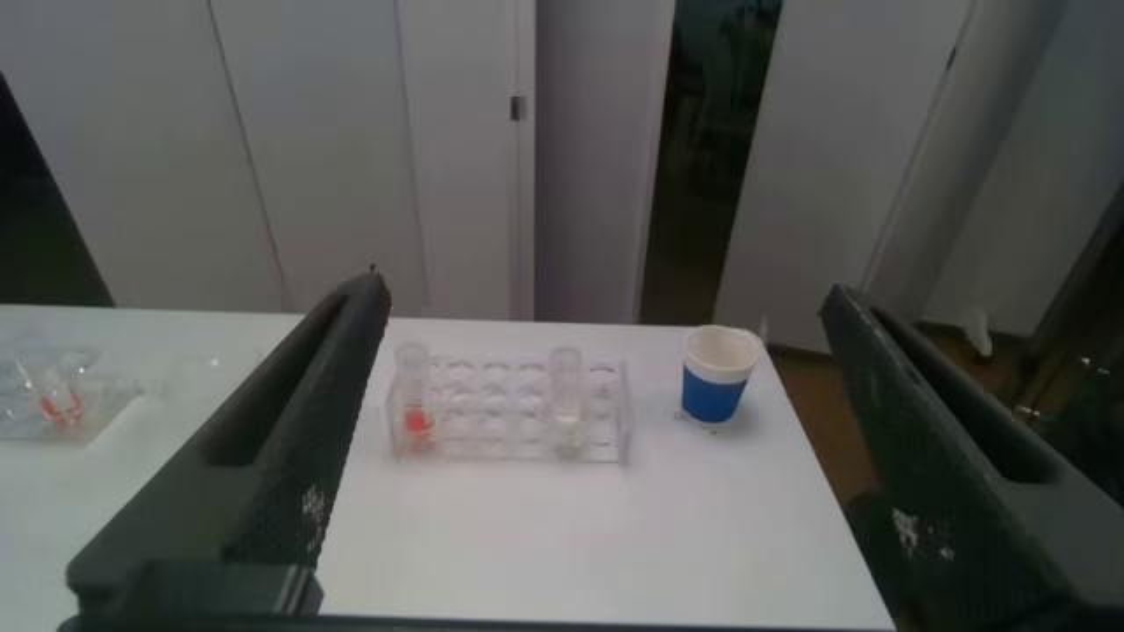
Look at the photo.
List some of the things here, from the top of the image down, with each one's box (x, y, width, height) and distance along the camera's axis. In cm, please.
1. blue and white cup: [681, 325, 83, 100]; 60.3 cm
2. clear plastic bag: [0, 332, 139, 110]; 57.6 cm
3. clear plastic test tube: [395, 342, 39, 111]; 58.3 cm
4. clear plastic test tube: [548, 348, 35, 110]; 54.8 cm

